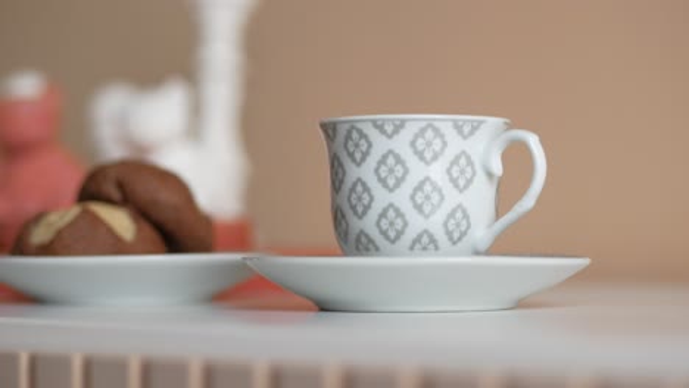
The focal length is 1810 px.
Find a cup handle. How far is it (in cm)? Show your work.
Position in the image: (496, 171)
Endpoints: (485, 250), (526, 131)
Size in the image = √((526 - 485)² + (250 - 131)²) = 126 px
Physical size ≈ 5.5 cm
Depth = focal length × physical size / size in the image = 1810 × 5.5 / 126 = 79.0 cm
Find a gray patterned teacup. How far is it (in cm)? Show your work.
Position in the image: (421, 182)
Endpoints: (333, 185), (545, 174)
Size in the image = √((545 - 333)² + (185 - 174)²) = 212 px
Physical size ≈ 9.1 cm
Depth = focal length × physical size / size in the image = 1810 × 9.1 / 212 = 77.7 cm
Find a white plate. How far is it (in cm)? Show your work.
Position in the image: (415, 279)
Endpoints: (256, 271), (589, 262)
Size in the image = √((589 - 256)² + (271 - 262)²) = 333 px
Physical size ≈ 13.1 cm
Depth = focal length × physical size / size in the image = 1810 × 13.1 / 333 = 71.2 cm
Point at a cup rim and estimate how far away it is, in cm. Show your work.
Position in the image: (408, 118)
Endpoints: (320, 121), (508, 119)
Size in the image = √((508 - 320)² + (121 - 119)²) = 188 px
Physical size ≈ 8.1 cm
Depth = focal length × physical size / size in the image = 1810 × 8.1 / 188 = 78.0 cm
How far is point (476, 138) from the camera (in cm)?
78.0
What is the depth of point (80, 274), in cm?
78.1
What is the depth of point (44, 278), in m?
0.787
